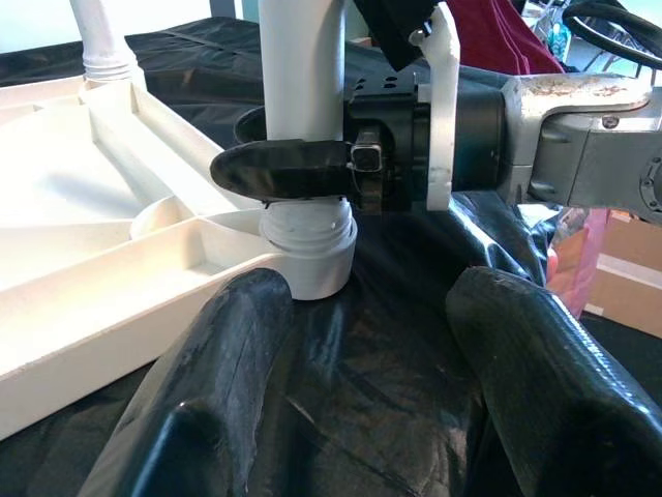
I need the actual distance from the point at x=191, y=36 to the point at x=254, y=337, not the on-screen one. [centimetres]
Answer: 63.4 cm
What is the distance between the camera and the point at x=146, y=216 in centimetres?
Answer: 22.0 cm
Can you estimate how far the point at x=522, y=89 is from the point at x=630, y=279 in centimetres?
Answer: 96.1 cm
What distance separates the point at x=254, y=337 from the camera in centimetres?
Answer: 7.4 cm
